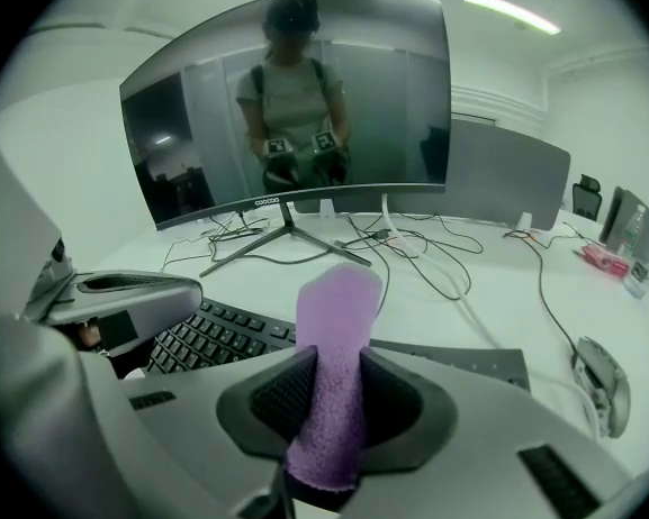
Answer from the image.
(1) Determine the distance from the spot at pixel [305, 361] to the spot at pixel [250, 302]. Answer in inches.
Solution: 6.8 inches
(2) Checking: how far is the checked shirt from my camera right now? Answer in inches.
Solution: Checked shirt not visible
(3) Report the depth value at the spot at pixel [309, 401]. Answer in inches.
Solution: 3.3 inches
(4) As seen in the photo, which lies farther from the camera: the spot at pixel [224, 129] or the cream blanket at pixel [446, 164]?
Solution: Not visible
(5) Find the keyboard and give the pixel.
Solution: [205, 338]
